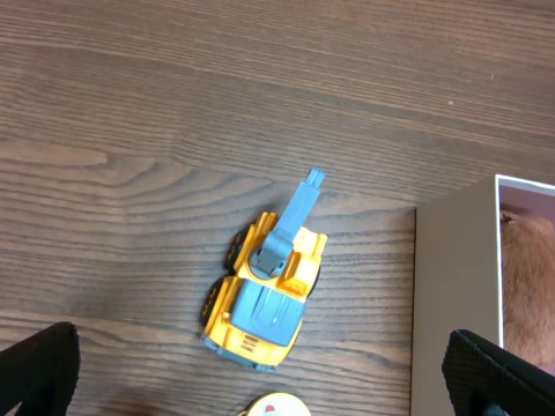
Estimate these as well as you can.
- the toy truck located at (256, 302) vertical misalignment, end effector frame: down 7cm
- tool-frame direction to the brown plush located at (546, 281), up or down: down
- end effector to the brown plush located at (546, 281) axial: 13cm
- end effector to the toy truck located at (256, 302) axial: 10cm
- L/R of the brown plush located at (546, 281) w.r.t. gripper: right
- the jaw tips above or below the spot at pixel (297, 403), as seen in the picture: above
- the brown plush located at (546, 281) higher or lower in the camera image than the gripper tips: higher
